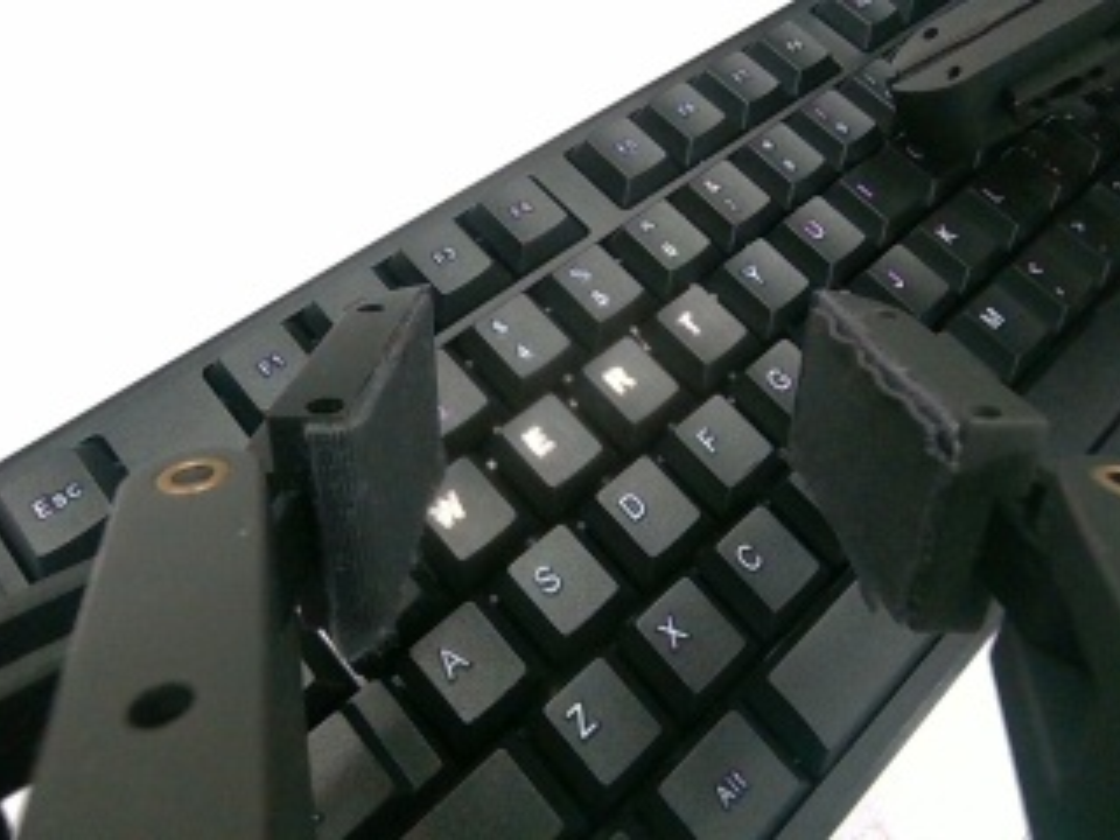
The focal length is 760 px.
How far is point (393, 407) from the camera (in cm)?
8.9
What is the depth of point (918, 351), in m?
0.087
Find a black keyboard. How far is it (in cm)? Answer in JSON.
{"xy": [652, 684], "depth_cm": 11.6}
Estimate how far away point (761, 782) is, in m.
0.111
